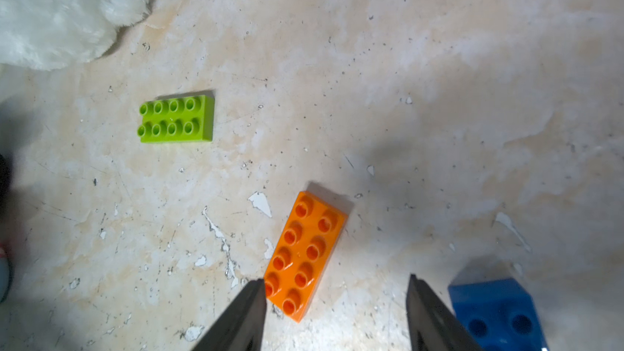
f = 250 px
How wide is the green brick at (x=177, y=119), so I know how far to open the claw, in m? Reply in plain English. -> The green brick at (x=177, y=119) measures 0.031m across.
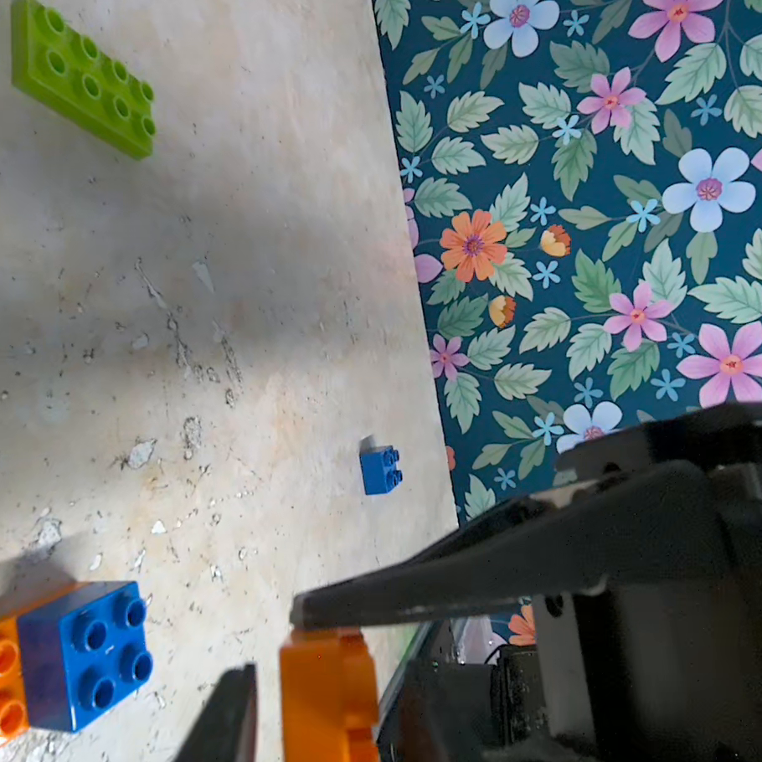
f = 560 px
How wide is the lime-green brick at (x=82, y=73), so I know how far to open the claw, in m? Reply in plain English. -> The lime-green brick at (x=82, y=73) measures 0.031m across.
